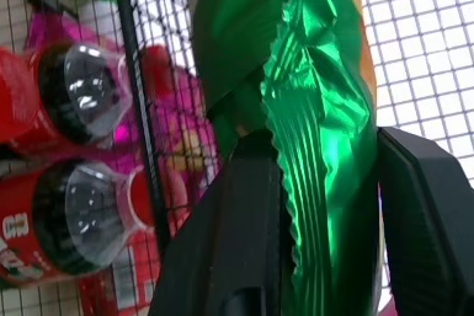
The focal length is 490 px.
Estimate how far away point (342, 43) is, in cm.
9.0
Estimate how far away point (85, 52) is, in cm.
26.5
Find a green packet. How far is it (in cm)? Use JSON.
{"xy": [281, 53], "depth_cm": 8.5}
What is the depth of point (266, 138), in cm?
8.6
